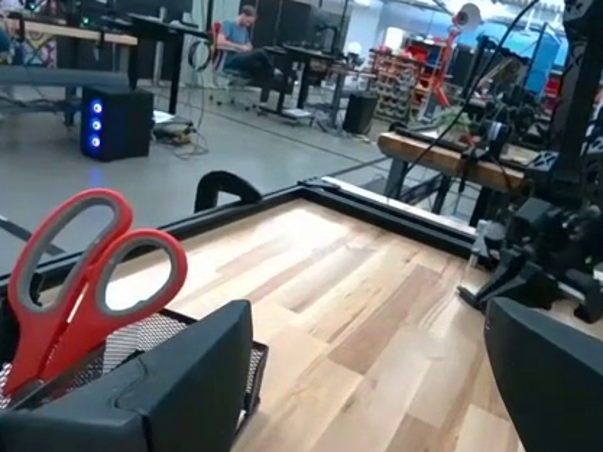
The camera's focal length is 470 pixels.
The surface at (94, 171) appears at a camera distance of 334.4 centimetres.
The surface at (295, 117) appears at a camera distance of 563.3 centimetres.
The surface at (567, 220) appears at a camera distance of 56.6 centimetres.
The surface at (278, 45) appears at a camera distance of 510.5 centimetres.
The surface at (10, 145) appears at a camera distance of 348.6 centimetres.
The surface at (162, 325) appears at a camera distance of 36.6 centimetres.
